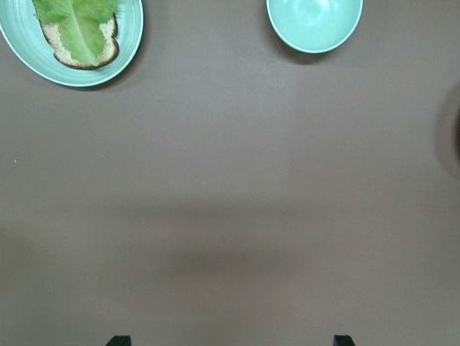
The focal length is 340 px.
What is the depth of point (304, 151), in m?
0.57
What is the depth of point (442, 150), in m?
0.58
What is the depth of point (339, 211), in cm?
59.6
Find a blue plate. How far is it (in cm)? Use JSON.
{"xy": [314, 25], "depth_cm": 50.7}
